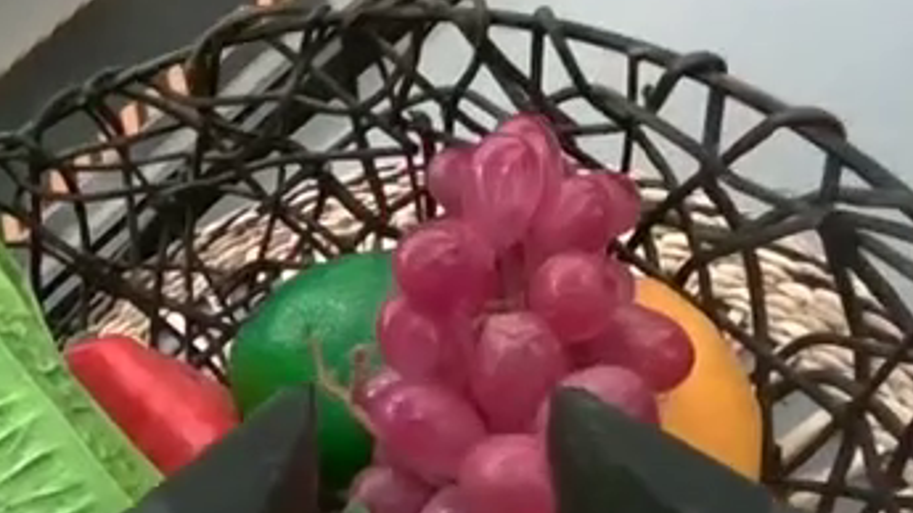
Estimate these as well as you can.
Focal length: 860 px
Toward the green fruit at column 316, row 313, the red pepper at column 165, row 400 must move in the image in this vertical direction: up.
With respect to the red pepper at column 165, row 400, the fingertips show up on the right side of the frame.
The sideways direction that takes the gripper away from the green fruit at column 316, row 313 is right.
